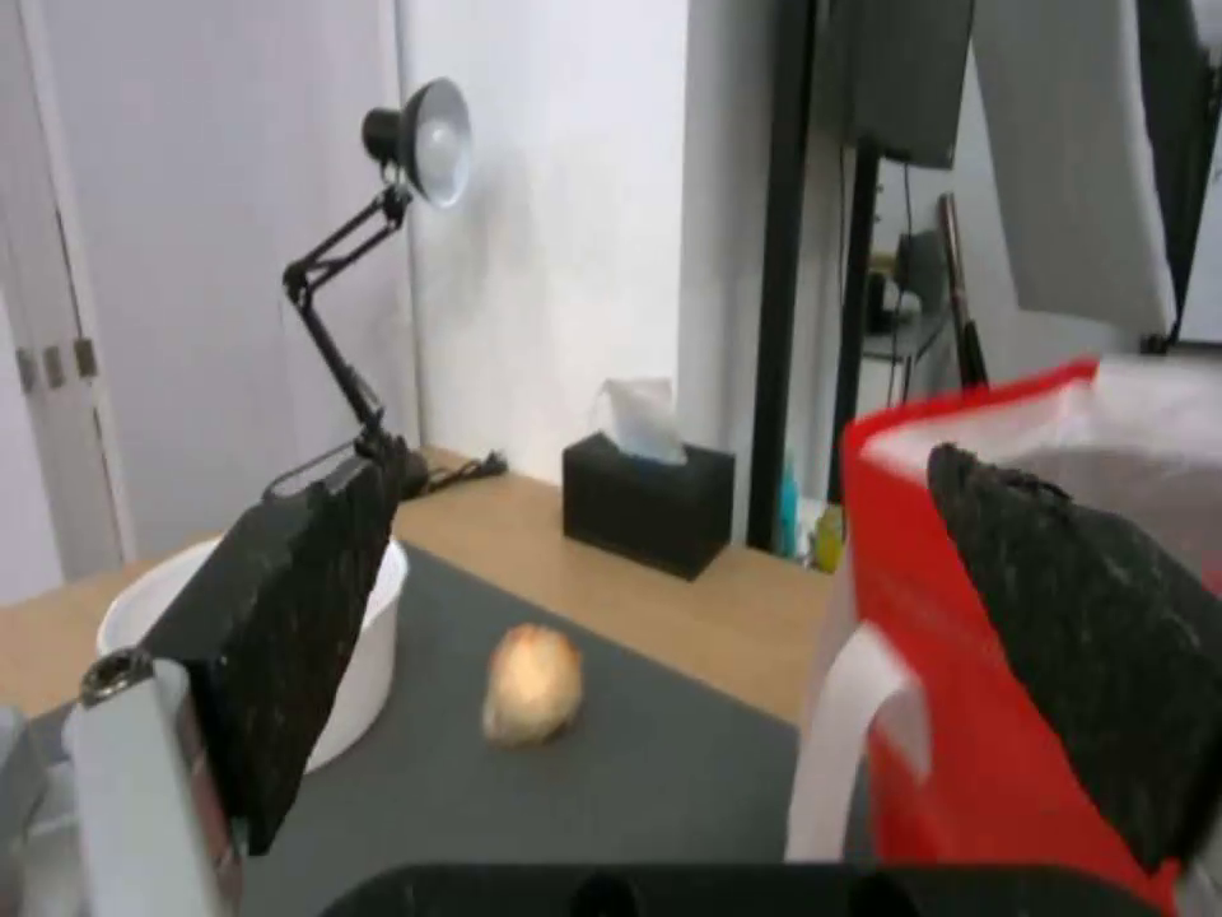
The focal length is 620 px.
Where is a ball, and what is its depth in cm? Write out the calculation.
Position in the image: (533, 682)
Endpoints: (486, 680), (583, 694)
Span in pixels = √((583 − 486)² + (694 − 680)²) = 98 px
Actual span ≈ 8.4 cm
Distance = focal length × actual span / span in pixels = 620 × 8.4 / 98 = 53.1 cm
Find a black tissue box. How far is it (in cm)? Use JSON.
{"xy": [651, 502], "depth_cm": 77.5}
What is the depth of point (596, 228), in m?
0.908
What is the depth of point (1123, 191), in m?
1.273
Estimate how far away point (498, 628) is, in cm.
67.9
